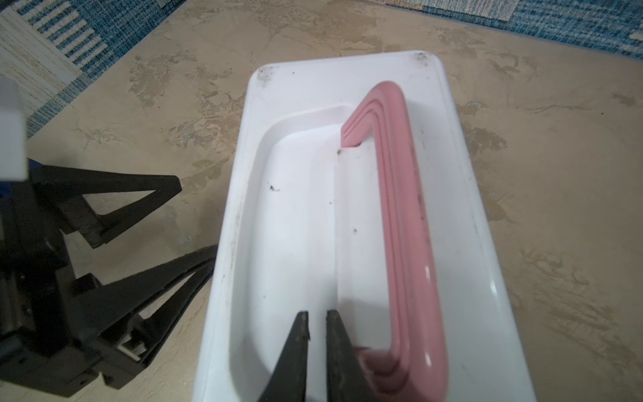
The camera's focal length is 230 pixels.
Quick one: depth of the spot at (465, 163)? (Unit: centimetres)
approx. 12 centimetres
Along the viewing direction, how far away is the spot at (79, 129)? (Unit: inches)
approx. 14 inches
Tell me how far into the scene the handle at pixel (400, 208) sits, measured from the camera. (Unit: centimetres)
approx. 8 centimetres
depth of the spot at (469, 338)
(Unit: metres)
approx. 0.09 metres
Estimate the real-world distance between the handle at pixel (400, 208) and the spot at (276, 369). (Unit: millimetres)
approx. 62 millimetres
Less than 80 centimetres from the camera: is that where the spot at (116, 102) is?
yep
